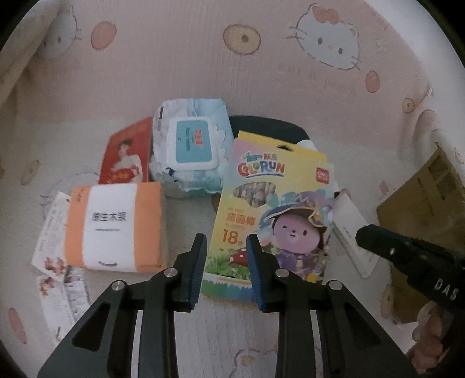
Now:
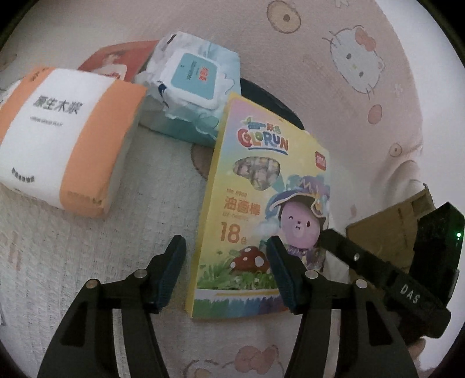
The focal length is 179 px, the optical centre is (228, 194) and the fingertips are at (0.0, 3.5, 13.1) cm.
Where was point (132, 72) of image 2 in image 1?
[145, 162]
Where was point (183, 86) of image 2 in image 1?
[186, 159]
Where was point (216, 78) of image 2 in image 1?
[209, 136]
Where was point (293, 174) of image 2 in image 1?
[289, 191]
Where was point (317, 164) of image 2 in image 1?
[318, 179]
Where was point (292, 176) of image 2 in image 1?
[288, 193]
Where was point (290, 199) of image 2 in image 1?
[285, 212]
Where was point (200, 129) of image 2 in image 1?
[209, 191]
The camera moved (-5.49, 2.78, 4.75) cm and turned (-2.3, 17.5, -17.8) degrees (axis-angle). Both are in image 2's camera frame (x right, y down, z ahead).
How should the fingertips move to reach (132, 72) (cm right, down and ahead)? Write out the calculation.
Match in image 1: (145, 162)
Lens distortion: too large to triangulate
Depth ~ 13.9 cm
Right of the camera ~ -10.4 cm
Down from the camera ~ -13.1 cm
Offset = (right, down, depth) - fingertips = (-10.4, -13.1, 13.9) - (0.0, 3.5, 13.1) = (-10.4, -16.6, 0.8) cm
Between the fingers? no
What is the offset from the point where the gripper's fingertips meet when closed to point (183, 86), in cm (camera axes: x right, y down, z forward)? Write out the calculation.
Match in image 1: (186, 159)
Lens distortion: too large to triangulate
Depth ~ 14.4 cm
Right of the camera ~ -4.3 cm
Down from the camera ~ -10.2 cm
Offset = (right, down, depth) - fingertips = (-4.3, -10.2, 14.4) - (0.0, 3.5, 13.1) = (-4.3, -13.7, 1.3) cm
Between the fingers? no
